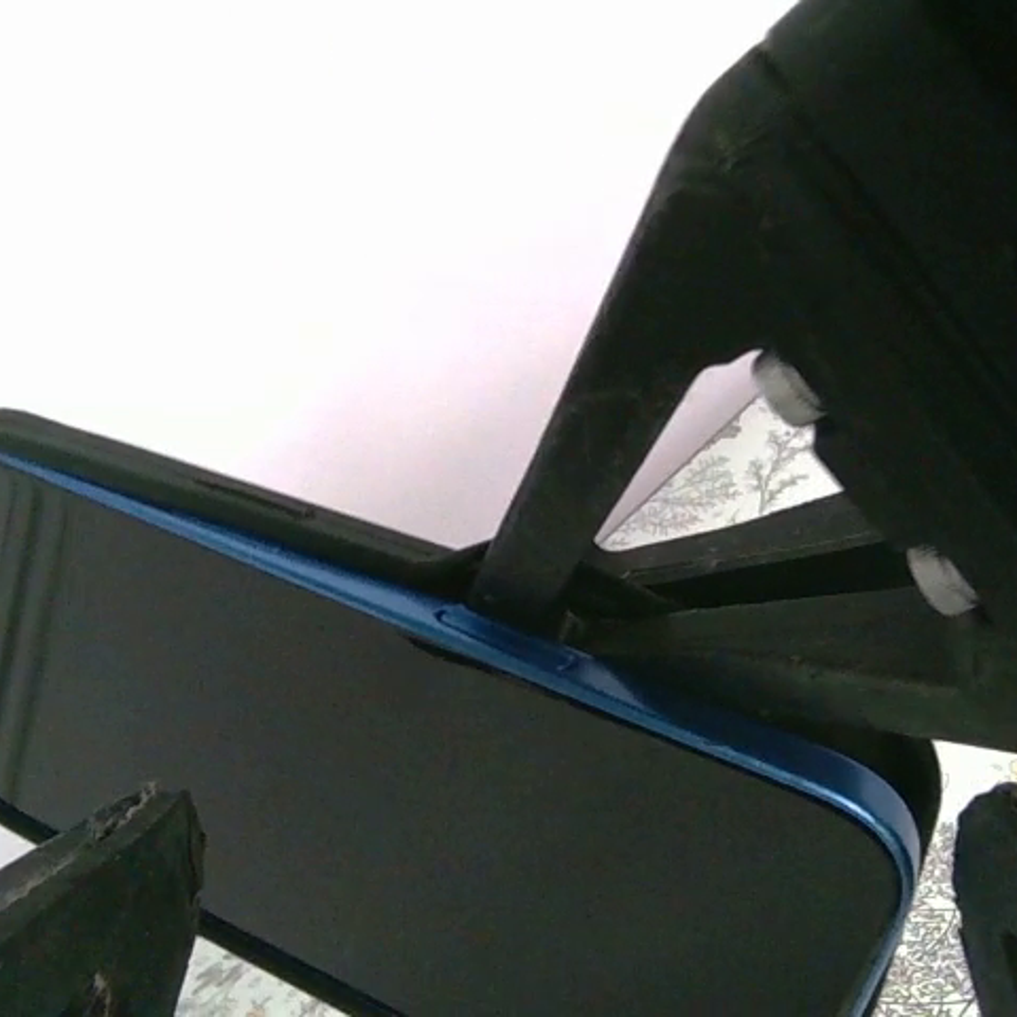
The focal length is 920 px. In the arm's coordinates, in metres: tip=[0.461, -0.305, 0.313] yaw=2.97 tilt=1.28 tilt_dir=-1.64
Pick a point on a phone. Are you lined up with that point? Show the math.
Phone: at (518, 837)
Spot straight below the gripper: (658, 955)
Offset right in the picture ≈ -0.014 m
Offset up in the picture ≈ 0.012 m
Picture right, in the arm's axes = (cos(yaw), sin(yaw)) = (cos(2.97), sin(2.97)) = (-0.985, 0.171)
Picture up, in the arm's axes = (-sin(yaw), cos(yaw)) = (-0.171, -0.985)
Move = offset right × picture right + offset up × picture up = -0.014 × (-0.985, 0.171) + 0.012 × (-0.171, -0.985) = (0.012, -0.014) m
Target = tip + move = (0.461, -0.305) + (0.012, -0.014) = (0.473, -0.319) m
Distance to move = √(0.012² + (-0.014)²) = 0.018 m
Lined up (within 0.02 m)? 0.018 < 0.02, so yes
